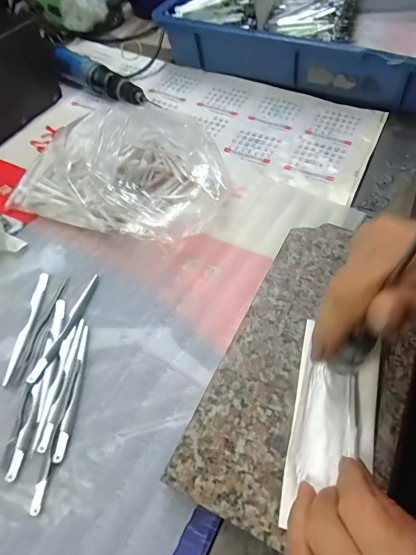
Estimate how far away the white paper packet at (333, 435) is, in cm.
24.7
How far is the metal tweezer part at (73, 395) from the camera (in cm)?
29.3
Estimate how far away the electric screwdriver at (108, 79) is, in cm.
52.0
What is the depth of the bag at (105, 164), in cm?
38.5
